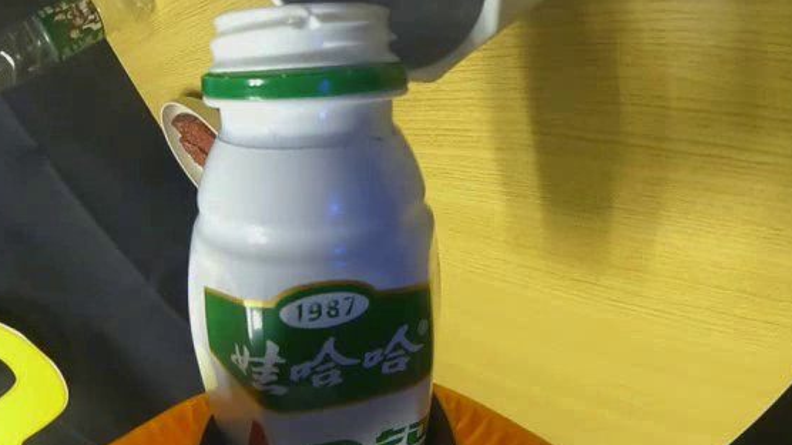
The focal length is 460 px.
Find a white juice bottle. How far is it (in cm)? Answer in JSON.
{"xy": [314, 323], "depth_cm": 8.3}
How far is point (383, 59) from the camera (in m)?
0.086
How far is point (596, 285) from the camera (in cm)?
27.4
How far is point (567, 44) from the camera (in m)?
0.188
